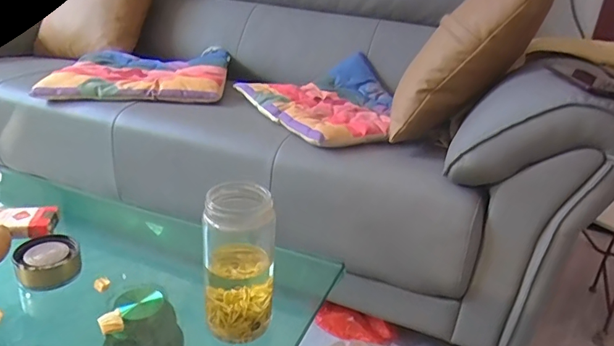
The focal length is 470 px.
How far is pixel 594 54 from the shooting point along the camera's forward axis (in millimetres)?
1301

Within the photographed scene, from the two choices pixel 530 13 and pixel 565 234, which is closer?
pixel 530 13

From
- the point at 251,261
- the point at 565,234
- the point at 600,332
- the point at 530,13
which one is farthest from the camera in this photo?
the point at 600,332

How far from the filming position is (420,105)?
885mm

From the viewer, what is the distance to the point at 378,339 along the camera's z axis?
3.558 ft

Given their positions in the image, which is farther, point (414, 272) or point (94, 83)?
point (94, 83)

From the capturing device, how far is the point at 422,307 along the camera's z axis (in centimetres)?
96.6

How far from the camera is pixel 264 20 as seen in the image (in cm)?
133.4

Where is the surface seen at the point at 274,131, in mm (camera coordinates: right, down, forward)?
(-69, -88, 1004)

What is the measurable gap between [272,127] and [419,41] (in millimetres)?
470

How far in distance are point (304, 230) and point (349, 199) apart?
130mm

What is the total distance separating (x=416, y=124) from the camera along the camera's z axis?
2.967 feet

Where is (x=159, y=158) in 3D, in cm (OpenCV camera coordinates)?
(-31.4, -3.1, 100.5)

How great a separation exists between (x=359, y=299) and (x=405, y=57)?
622 mm

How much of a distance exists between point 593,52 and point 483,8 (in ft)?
2.273

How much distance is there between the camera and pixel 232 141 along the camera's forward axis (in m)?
0.960

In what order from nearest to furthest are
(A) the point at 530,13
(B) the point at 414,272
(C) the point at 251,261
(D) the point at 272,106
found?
(C) the point at 251,261
(A) the point at 530,13
(B) the point at 414,272
(D) the point at 272,106

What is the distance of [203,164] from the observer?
982 mm

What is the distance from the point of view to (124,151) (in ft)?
3.397

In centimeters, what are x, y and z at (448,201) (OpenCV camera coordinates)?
(24.5, 5.0, 81.8)

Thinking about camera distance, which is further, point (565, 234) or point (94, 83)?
point (94, 83)

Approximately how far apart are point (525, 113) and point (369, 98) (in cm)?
47.9

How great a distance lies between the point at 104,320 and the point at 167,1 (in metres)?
1.175
